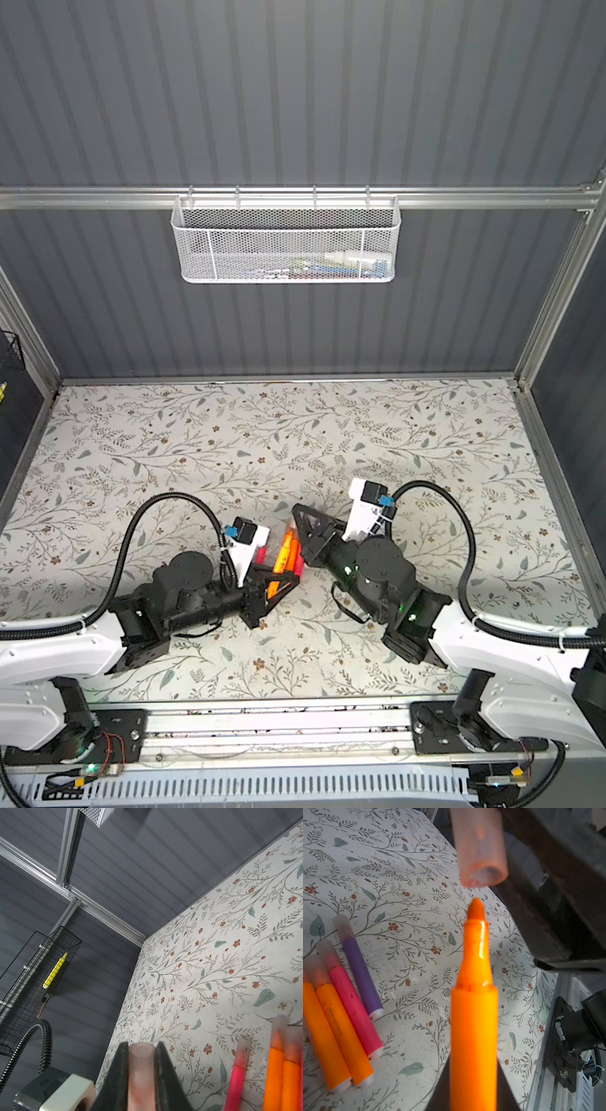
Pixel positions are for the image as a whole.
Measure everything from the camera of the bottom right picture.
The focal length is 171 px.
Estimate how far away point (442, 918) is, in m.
0.350
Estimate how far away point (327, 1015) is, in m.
0.159
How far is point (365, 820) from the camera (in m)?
0.379
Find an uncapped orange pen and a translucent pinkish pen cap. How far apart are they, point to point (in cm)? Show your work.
Uncapped orange pen: at (473, 1017), depth ~ 5.0 cm
Translucent pinkish pen cap: at (478, 847), depth ~ 5.0 cm
Offset across the image ~ 4.7 cm
Depth offset = 5.0 - 5.0 = 0.0 cm
Straight-line distance = sqrt(offset across the image**2 + depth offset**2) = sqrt(4.7**2 + 0.0**2) = 4.7 cm
